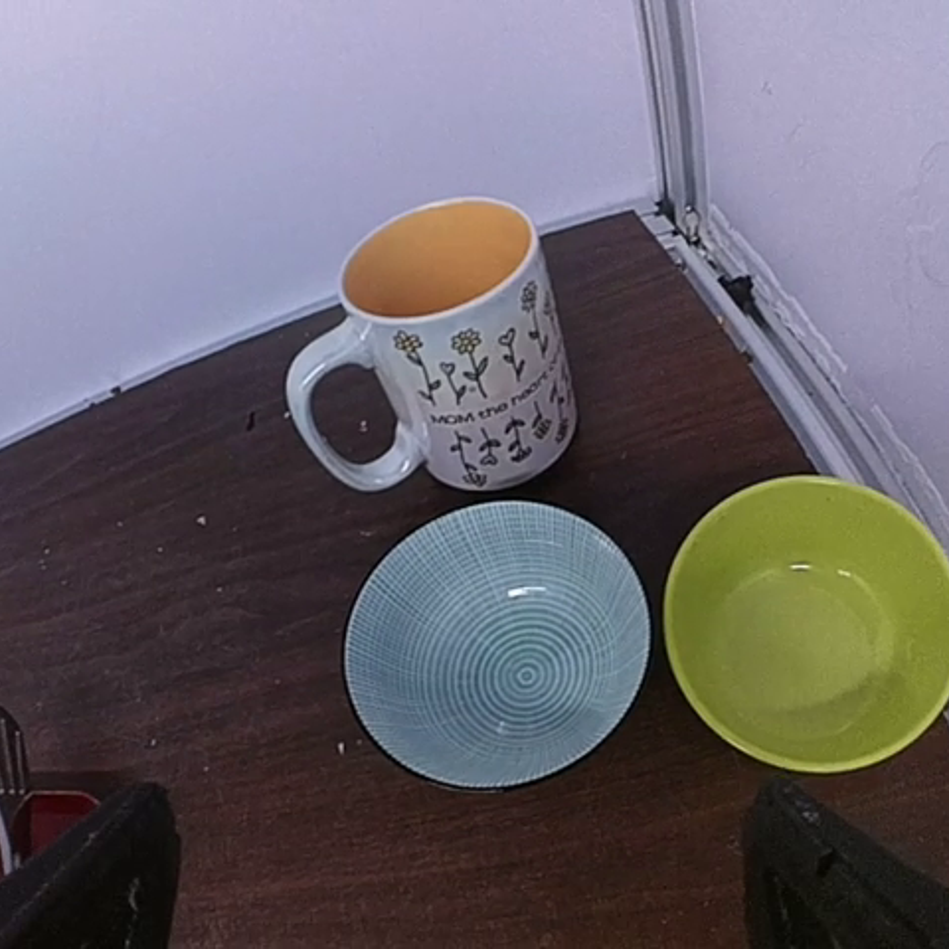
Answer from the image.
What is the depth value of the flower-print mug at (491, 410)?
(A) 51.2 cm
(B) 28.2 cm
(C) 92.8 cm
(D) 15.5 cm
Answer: (B)
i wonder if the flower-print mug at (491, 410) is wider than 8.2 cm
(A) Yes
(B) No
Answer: (A)
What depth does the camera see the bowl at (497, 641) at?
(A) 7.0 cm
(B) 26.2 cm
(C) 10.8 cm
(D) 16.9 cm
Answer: (B)
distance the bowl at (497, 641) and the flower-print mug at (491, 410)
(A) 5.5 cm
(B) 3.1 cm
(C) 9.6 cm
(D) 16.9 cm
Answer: (C)
